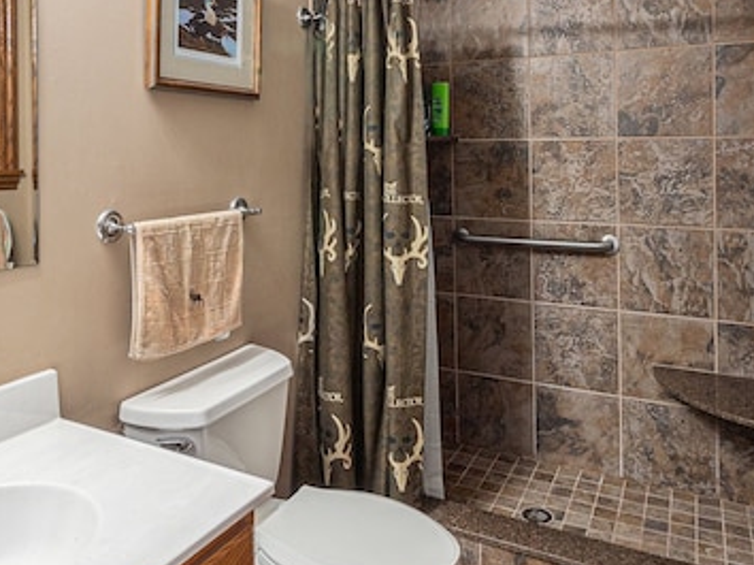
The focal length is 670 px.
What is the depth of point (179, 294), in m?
1.600
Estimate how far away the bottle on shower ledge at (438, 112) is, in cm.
259.0
